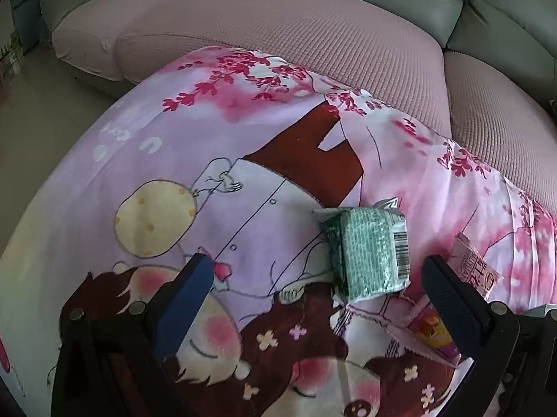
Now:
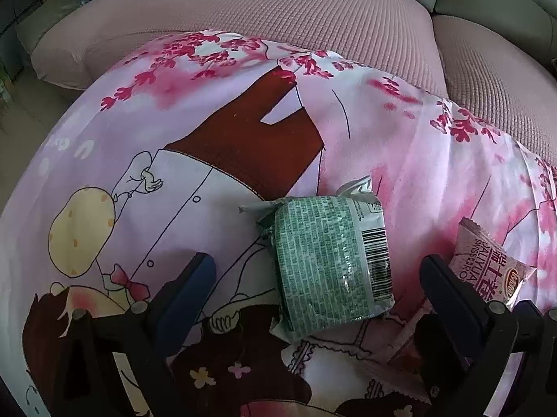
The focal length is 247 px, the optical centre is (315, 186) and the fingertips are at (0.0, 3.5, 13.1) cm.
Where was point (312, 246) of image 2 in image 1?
[364, 239]
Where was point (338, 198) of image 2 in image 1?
[379, 210]
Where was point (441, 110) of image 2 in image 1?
[445, 149]
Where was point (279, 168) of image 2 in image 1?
[333, 185]
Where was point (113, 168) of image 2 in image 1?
[189, 167]
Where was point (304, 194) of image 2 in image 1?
[351, 206]
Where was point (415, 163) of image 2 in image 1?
[425, 190]
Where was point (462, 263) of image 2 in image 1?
[458, 262]
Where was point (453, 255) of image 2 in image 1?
[450, 257]
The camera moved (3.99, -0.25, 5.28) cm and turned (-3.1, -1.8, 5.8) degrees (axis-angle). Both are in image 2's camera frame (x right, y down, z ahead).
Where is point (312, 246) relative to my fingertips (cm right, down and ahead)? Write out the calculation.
In image 1: (364, 239)
Lens distortion: small
Corrected for the turn = (364, 239) rotated by (3.1, 1.8, -5.8) degrees = (376, 220)
Parallax in x = 376 - 312 = 64 px
Pixels from centre = 376 - 315 = 61 px
Depth = (focal length · move right - pixels from centre · move ahead) / parallax = (247 · 3.99 - 61 · 5.28) / 64 = (985.53 - 322.08) / 64 = 663.45 / 64 = 10.4 cm
Right of the camera = (x - centre x) · depth / focal length = (312 - 315) · 10.4 / 247 = -0.1 cm
Down from the camera = (y - centre y) · depth / focal length = (246 - 186) · 10.4 / 247 = 2.5 cm
Offset = (right, down, depth) - fingertips = (-0.1, 2.5, 10.4) - (0.0, 3.5, 13.1) = (-0.1, -1.0, -2.7) cm
Between the fingers? maybe
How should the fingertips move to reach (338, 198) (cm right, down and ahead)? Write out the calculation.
In image 1: (379, 210)
Lens distortion: small
Corrected for the turn = (379, 210) rotated by (3.1, 1.8, -5.8) degrees = (389, 190)
Parallax in x = 389 - 338 = 51 px
Pixels from centre = 389 - 315 = 74 px
Depth = (focal length · move right - pixels from centre · move ahead) / parallax = (247 · 3.99 - 74 · 5.28) / 51 = (985.53 - 390.72) / 51 = 594.81 / 51 = 11.7 cm
Right of the camera = (x - centre x) · depth / focal length = (338 - 315) · 11.7 / 247 = 1.1 cm
Down from the camera = (y - centre y) · depth / focal length = (198 - 186) · 11.7 / 247 = 0.6 cm
Offset = (right, down, depth) - fingertips = (1.1, 0.6, 11.7) - (0.0, 3.5, 13.1) = (1.1, -2.9, -1.4) cm
Between the fingers? no
